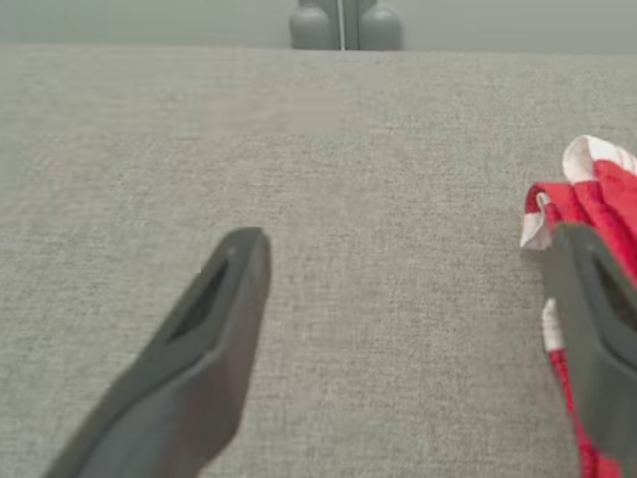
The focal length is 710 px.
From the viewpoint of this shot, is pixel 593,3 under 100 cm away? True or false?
true

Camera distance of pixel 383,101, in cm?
33.7

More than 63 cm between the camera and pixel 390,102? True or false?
false

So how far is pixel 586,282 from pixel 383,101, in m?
0.256

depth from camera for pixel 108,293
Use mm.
254

